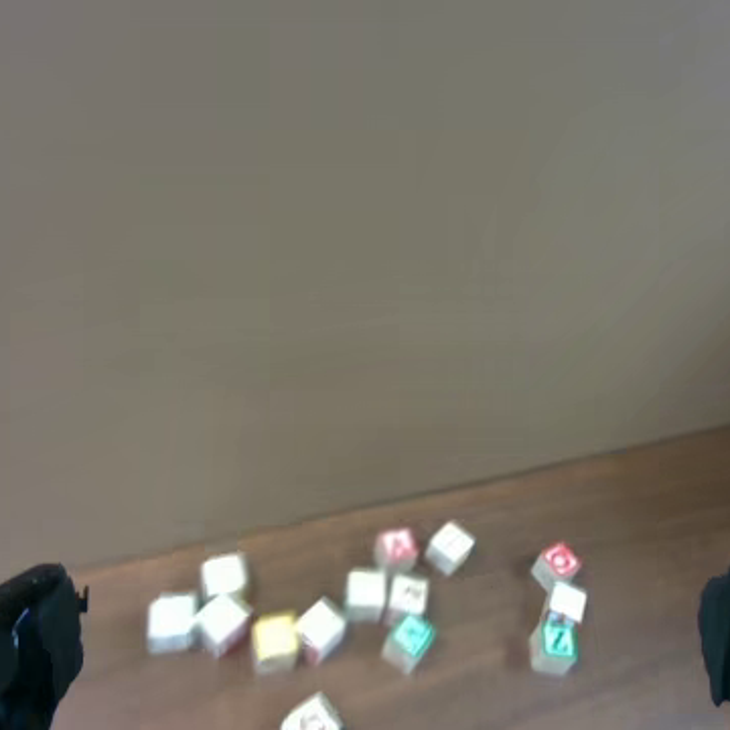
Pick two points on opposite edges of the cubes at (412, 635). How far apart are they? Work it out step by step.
Actual size ≈ 4.5 cm
Edges: (391, 664), (425, 618)
Size in pixels = √((425 - 391)² + (664 - 618)²) = 57 px
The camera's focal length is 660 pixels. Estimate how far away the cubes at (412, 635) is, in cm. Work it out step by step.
Depth = focal length · actual size / size in pixels = 660 · 4.5 / 57 = 52.1 cm
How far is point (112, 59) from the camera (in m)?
0.30
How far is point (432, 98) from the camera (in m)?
0.38
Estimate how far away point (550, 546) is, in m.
0.65
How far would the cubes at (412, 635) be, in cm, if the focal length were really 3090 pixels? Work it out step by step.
Depth = focal length · actual size / size in pixels = 3090 · 4.5 / 57 = 243.9 cm
